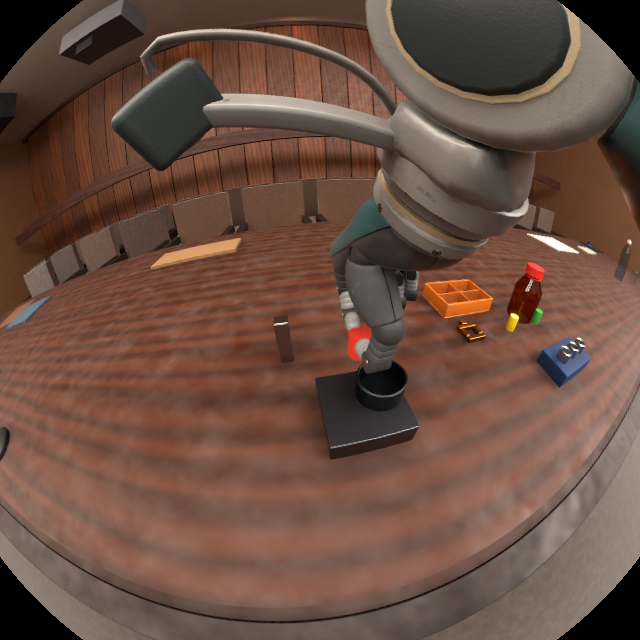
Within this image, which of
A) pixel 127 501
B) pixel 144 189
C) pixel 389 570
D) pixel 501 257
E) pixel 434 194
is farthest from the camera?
pixel 144 189

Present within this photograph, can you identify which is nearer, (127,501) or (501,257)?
(127,501)

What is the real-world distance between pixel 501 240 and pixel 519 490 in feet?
3.901

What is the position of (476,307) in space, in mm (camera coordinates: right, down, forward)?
(317, -25, 414)

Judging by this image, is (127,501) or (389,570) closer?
(389,570)

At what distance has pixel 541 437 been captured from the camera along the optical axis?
0.191 m

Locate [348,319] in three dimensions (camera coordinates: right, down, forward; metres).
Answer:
(0.026, 0.000, 0.217)

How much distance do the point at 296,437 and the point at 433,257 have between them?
233mm

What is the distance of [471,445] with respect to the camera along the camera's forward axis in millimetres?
213

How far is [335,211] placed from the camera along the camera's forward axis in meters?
1.831

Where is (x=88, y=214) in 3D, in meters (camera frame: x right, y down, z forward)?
(-3.029, -1.381, 1.866)

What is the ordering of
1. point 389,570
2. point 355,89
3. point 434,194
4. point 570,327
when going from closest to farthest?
point 434,194, point 389,570, point 570,327, point 355,89

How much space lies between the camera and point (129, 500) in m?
0.157

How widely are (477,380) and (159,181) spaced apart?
3131 mm

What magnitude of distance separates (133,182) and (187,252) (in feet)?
7.792

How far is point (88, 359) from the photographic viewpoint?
352 mm

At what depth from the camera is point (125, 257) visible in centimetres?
161.5

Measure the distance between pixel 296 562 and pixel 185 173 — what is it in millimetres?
3004

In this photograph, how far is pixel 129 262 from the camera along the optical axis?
36.37 inches

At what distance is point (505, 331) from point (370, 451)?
35.9cm

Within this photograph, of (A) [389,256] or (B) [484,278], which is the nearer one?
(A) [389,256]

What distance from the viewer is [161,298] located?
0.551m

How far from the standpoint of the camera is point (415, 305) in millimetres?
458
